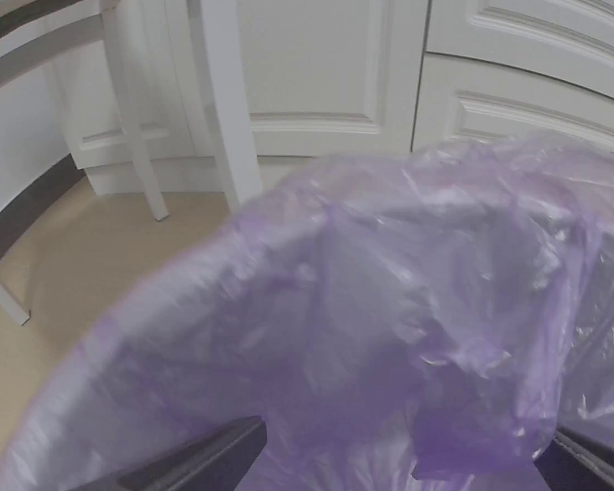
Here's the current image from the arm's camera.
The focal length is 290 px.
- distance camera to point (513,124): 0.353 m
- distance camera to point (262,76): 0.436 m
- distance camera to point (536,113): 0.329 m
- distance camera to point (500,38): 0.288 m
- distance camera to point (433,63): 0.347 m
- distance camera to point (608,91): 0.250 m
